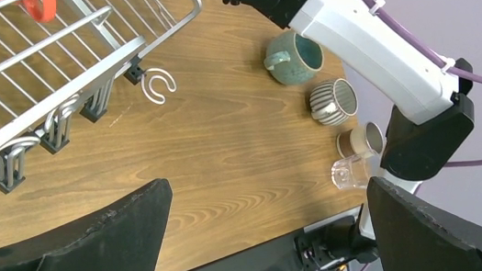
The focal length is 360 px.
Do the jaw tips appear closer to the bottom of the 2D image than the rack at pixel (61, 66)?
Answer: Yes.
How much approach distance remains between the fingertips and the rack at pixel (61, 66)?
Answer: 10.4in or so.
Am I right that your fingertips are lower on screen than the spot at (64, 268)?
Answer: No.
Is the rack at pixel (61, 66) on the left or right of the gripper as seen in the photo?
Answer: I'm going with left.
